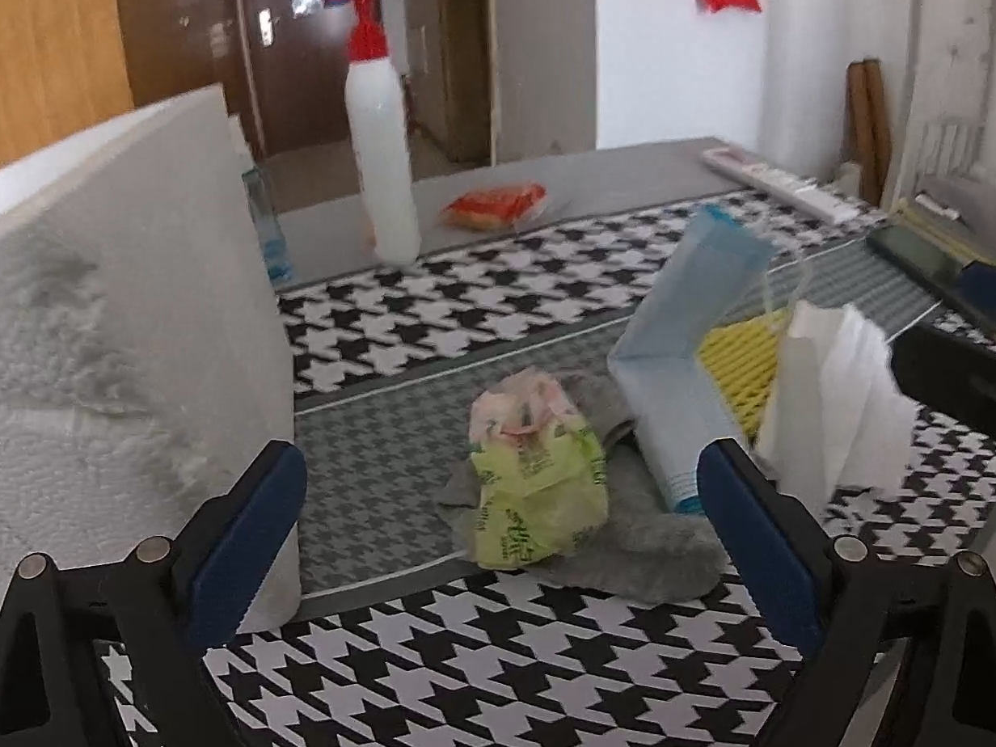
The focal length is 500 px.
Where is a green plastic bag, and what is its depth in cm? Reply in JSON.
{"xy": [534, 452], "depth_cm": 16.9}
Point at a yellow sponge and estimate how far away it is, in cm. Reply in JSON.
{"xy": [740, 353], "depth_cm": 24.1}
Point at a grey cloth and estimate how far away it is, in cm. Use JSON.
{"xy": [651, 554], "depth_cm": 15.4}
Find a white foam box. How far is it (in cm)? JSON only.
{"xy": [81, 441], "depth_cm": 8.3}
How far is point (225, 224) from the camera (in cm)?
18.2
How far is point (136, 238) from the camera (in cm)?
9.4
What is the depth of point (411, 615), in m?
0.151
